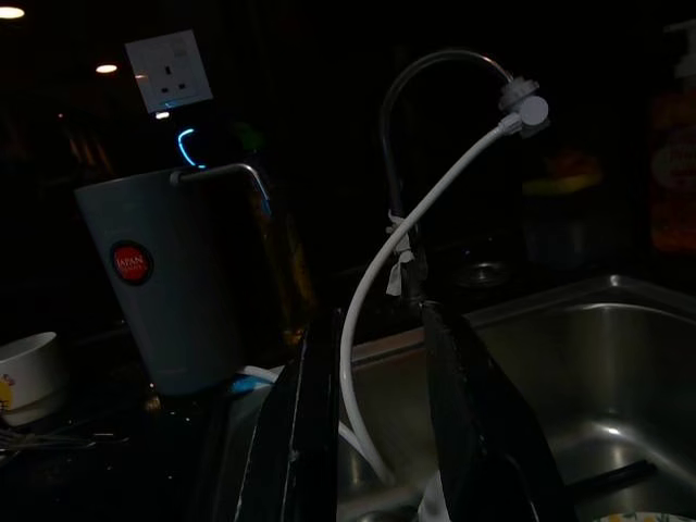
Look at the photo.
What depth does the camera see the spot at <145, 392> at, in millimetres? 521 millimetres
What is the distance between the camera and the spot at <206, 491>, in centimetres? 36.0 centimetres
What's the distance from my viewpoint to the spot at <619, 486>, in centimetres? 51.0 centimetres
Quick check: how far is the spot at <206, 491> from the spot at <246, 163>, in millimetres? 282 millimetres
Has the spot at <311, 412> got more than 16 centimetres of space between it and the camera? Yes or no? no
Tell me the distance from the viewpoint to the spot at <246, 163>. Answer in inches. 15.8 inches
